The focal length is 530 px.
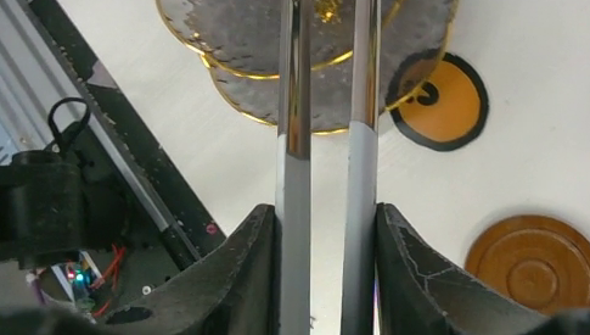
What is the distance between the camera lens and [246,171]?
0.494 m

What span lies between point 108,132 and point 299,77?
17.20 inches

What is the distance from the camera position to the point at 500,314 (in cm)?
7.2

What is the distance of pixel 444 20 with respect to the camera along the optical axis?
445mm

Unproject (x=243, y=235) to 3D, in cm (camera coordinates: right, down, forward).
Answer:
(-1.1, 1.5, 11.8)

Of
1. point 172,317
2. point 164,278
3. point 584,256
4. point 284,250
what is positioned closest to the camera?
point 172,317

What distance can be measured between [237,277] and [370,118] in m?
0.070

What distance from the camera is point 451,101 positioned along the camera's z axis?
17.43 inches

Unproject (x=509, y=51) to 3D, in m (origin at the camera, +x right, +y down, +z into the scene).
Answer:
(0.182, -0.098, 0.433)

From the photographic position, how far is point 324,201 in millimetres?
470

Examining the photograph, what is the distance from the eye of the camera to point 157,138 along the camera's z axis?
524 mm

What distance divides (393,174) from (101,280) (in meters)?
0.295

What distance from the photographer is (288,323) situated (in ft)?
0.406

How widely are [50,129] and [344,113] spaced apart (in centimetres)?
32.6

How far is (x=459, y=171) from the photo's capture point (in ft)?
1.434

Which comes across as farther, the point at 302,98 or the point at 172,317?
the point at 302,98

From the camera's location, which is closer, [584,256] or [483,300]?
[483,300]

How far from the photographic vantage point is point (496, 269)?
0.414 metres

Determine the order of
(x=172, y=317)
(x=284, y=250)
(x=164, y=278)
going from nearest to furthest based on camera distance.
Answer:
(x=172, y=317), (x=284, y=250), (x=164, y=278)

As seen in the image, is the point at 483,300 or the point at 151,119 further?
the point at 151,119

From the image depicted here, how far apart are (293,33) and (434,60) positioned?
1.068 ft

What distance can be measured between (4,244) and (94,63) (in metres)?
0.245

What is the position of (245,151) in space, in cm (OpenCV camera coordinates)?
(-4.6, -1.5, 49.6)
